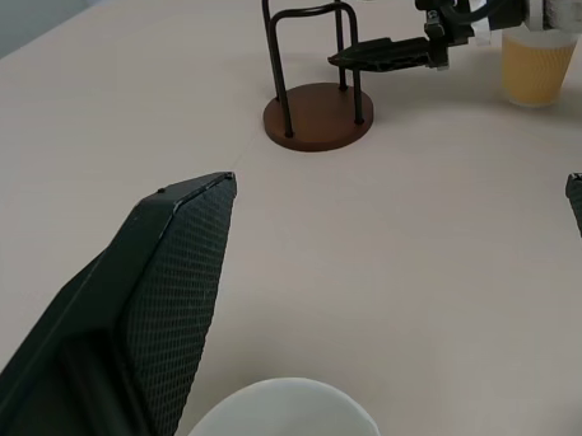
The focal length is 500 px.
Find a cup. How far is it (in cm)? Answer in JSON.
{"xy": [534, 56], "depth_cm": 42.5}
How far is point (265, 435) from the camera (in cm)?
20.3
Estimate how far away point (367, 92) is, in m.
0.494
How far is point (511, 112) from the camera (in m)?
0.450
